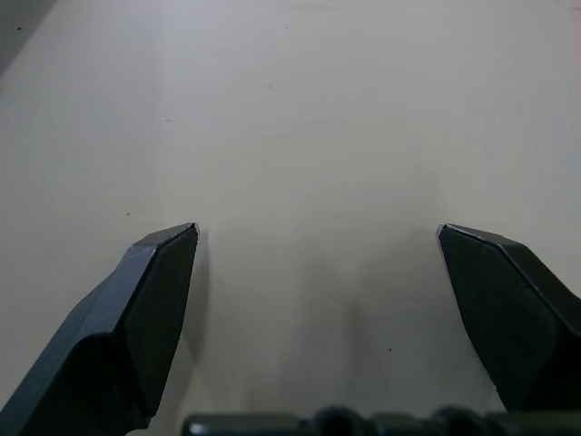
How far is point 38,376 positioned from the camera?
0.178 ft

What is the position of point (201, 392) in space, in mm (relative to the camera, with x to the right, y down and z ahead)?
(-23, 44, 90)

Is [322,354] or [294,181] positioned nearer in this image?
[322,354]

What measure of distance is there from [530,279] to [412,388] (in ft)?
0.137

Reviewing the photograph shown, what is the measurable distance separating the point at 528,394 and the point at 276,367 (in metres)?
0.055

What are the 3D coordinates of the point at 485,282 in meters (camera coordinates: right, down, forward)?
(0.043, 0.014, 0.079)

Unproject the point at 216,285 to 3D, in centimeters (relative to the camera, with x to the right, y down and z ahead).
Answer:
(-2.1, 1.9, 10.2)

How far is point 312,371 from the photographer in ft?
0.302

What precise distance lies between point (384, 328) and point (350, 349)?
11 millimetres

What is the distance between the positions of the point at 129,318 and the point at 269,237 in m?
0.053

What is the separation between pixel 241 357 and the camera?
0.093m

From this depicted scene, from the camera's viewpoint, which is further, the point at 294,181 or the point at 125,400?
the point at 294,181

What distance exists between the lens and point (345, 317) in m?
0.098

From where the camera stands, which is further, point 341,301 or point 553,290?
point 341,301

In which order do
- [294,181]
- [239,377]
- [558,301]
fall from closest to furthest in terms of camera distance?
[558,301]
[239,377]
[294,181]

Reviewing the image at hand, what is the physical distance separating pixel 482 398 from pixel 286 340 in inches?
2.01

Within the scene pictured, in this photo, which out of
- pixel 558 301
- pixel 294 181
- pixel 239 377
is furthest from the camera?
pixel 294 181

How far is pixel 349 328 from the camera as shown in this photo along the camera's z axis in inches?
3.81

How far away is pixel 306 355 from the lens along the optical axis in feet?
0.307

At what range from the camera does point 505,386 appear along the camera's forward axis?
0.236ft

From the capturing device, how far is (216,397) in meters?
0.089

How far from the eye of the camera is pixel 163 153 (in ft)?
0.403

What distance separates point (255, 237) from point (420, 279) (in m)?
0.050
